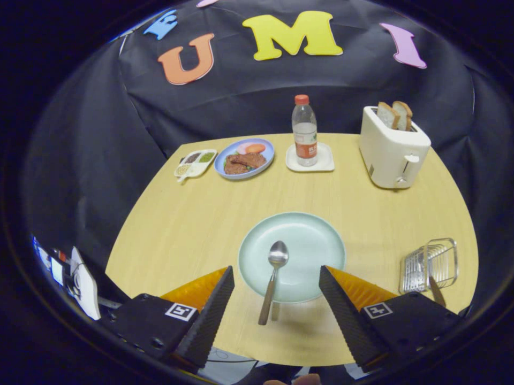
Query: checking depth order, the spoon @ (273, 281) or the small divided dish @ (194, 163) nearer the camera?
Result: spoon
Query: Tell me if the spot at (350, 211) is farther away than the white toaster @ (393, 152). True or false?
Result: true
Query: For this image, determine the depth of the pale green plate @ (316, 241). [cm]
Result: 31.0
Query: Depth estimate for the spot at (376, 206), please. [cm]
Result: 32.9
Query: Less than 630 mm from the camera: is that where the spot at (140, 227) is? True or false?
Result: true
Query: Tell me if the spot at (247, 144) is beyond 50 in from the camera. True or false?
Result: false
